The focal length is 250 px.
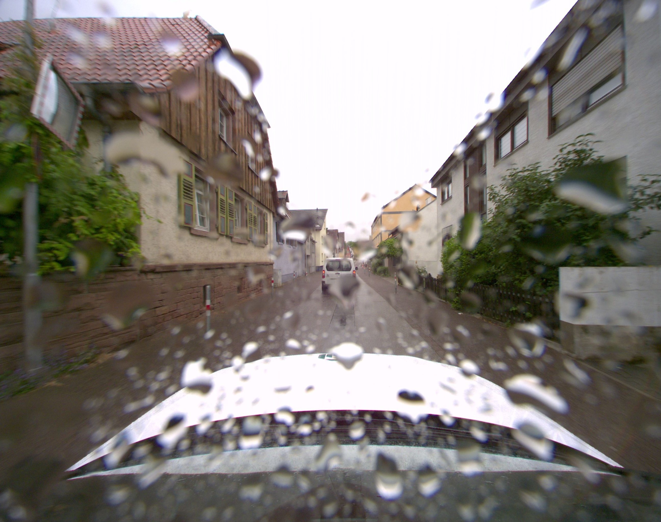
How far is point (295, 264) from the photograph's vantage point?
21834 mm

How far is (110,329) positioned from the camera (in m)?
3.87

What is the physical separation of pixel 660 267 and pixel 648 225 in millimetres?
853

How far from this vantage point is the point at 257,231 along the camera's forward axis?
10439 millimetres

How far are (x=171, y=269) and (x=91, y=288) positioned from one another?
1.47 m

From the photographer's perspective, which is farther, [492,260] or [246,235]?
[246,235]

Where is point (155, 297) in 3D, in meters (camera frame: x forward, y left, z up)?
(4.63, 3.37, -0.69)

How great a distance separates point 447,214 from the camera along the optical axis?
45.3 feet

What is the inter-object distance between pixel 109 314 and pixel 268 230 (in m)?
9.04

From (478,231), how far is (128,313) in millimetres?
8014

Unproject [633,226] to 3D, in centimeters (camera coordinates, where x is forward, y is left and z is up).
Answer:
(423, -510, 56)

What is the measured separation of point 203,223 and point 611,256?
9.15 m

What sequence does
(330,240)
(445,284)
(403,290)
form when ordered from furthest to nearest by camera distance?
(330,240), (403,290), (445,284)

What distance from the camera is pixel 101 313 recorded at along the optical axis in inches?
146

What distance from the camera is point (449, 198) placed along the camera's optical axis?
13368mm

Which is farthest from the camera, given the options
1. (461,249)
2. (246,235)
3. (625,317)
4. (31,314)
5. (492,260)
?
(246,235)

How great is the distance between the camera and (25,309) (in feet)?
9.69

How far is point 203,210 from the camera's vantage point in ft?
22.8

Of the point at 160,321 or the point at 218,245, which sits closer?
the point at 160,321

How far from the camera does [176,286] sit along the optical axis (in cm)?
527

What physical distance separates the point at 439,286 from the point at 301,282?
11234mm

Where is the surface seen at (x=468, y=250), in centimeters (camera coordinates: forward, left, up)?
(671, -363, 24)
